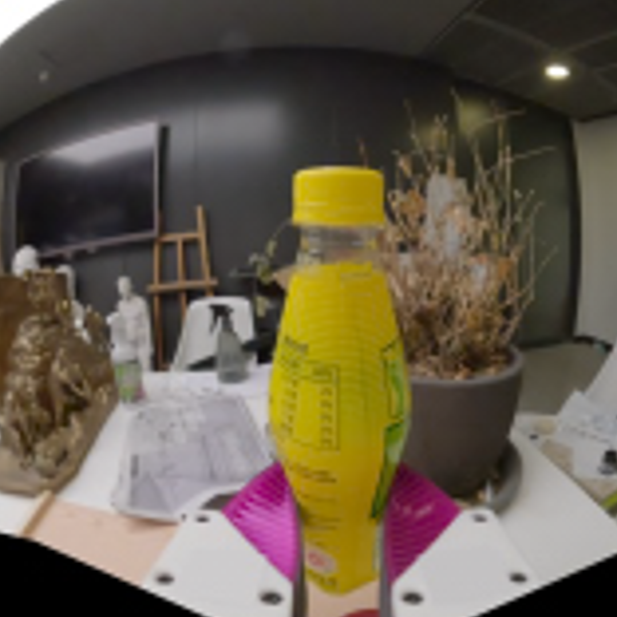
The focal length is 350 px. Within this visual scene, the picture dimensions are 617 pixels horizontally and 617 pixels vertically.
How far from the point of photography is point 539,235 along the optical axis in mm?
2824

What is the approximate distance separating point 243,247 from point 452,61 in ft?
7.73

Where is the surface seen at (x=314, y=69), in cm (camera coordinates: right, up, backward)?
(-0.3, 184.4, -218.8)

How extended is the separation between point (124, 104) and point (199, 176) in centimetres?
100.1

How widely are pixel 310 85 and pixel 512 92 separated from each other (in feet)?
6.90

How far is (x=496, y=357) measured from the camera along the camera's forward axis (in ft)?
1.33

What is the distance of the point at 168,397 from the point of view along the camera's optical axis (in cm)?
76.0

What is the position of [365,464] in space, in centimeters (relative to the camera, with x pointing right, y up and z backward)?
(1.7, -4.7, -9.7)

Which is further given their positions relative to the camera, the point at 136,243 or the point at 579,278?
the point at 579,278

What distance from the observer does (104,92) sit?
2.02m

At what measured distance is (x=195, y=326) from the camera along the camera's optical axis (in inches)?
68.92

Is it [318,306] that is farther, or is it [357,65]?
[357,65]

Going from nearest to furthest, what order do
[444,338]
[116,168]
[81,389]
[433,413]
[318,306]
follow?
1. [318,306]
2. [433,413]
3. [444,338]
4. [81,389]
5. [116,168]

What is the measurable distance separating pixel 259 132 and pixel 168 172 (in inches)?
27.95

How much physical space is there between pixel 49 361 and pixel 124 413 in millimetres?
232

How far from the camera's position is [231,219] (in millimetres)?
2332

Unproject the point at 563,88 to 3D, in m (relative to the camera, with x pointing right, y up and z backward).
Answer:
(2.342, 2.184, -2.054)

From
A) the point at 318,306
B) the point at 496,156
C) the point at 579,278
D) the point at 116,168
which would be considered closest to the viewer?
the point at 318,306

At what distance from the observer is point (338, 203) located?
8.7cm

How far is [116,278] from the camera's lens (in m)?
2.32

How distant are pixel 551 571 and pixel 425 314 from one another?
0.37 m

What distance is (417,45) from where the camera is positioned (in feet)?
6.61

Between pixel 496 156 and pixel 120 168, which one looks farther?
pixel 496 156
